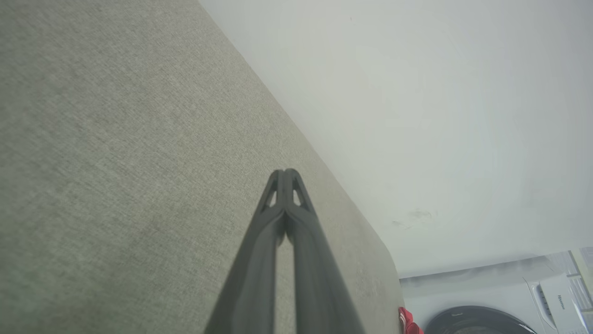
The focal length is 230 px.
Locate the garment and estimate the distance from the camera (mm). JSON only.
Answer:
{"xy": [407, 322], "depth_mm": 488}

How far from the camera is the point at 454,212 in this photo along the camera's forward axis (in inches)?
32.88

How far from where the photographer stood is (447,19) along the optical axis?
0.466 metres

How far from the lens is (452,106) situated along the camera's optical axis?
0.585 m

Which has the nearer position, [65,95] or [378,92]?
[65,95]

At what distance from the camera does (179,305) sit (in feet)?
0.479

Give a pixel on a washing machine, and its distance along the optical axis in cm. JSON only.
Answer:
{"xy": [477, 320], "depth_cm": 94.0}

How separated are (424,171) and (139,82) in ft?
2.538

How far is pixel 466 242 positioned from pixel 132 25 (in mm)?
1242

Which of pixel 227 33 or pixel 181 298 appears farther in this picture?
pixel 227 33

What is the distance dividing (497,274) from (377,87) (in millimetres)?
1093

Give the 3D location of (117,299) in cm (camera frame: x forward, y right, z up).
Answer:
(12.1, -9.9, -7.9)

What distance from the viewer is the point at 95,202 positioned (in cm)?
12.8

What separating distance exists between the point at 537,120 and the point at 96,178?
0.908m

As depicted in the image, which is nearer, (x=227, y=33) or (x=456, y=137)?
(x=227, y=33)

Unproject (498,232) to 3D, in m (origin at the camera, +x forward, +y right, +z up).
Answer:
(0.887, 0.819, -0.301)

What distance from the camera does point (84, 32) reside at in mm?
159

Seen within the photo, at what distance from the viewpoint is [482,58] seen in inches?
19.97

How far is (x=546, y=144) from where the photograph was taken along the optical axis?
2.063ft
